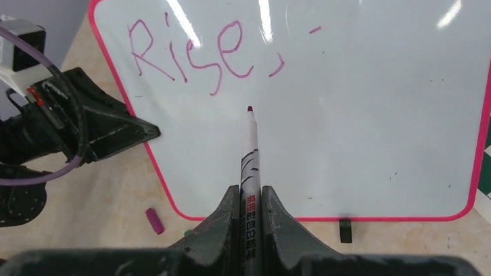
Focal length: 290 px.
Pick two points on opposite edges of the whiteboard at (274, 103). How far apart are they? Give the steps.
Physical size ≈ 35.3 cm
Edge pixels: (126, 103), (490, 103)
Size in the image = 490 - 126 = 364 px
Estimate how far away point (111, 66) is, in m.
0.31
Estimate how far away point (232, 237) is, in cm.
8.1
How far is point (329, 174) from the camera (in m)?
0.31
